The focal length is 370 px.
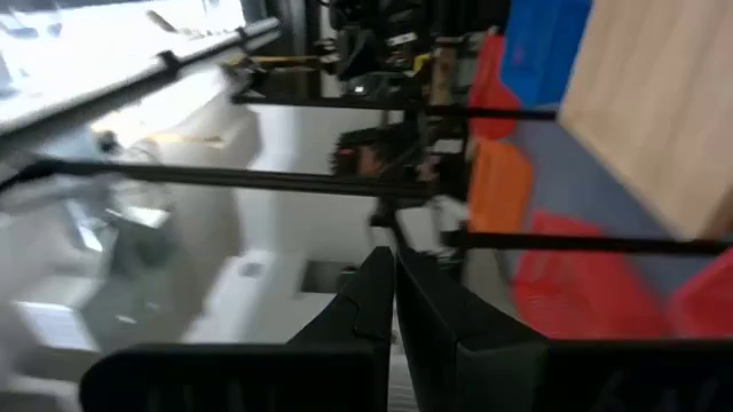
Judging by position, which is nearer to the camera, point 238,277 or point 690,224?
point 690,224

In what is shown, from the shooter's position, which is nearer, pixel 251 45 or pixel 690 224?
pixel 690 224

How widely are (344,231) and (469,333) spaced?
10.901 ft

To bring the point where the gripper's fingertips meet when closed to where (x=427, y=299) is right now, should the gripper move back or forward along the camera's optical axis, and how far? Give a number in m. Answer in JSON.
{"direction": "back", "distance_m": 0.036}

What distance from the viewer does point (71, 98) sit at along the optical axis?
2.107m

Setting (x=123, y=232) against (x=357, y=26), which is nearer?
(x=357, y=26)

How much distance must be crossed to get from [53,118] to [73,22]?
0.722m

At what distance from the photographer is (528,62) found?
1.639 ft

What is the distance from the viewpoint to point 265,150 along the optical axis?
10.432 feet

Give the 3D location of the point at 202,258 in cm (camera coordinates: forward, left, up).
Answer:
(321.6, 141.6, -45.8)

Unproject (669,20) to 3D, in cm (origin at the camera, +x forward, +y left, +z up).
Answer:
(22.5, -18.5, 11.3)

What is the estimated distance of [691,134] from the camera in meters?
0.205

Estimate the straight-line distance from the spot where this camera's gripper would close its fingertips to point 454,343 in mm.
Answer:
49

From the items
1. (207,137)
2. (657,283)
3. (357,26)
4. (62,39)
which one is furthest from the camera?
(207,137)

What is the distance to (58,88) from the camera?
2.244 metres

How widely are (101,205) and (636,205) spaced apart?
117.83 inches

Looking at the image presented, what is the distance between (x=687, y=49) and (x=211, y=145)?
322.7 centimetres

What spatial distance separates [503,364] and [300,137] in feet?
10.377

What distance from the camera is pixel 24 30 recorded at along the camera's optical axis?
6.871ft

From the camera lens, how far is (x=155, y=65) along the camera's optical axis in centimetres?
260.1

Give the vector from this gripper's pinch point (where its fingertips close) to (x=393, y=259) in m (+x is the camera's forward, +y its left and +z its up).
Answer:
(-0.014, 0.004, 0.005)

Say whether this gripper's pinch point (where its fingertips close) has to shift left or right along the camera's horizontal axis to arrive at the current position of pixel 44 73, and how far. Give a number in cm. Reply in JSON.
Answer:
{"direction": "left", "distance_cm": 191.6}

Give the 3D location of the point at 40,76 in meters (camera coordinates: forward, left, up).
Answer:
(2.170, 1.911, 0.759)

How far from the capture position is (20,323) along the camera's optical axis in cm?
222.1

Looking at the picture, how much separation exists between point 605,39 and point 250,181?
758 mm

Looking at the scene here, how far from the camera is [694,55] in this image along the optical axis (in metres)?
0.205

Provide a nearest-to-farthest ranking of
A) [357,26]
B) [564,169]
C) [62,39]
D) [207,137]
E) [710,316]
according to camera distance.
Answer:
[710,316] < [564,169] < [357,26] < [62,39] < [207,137]
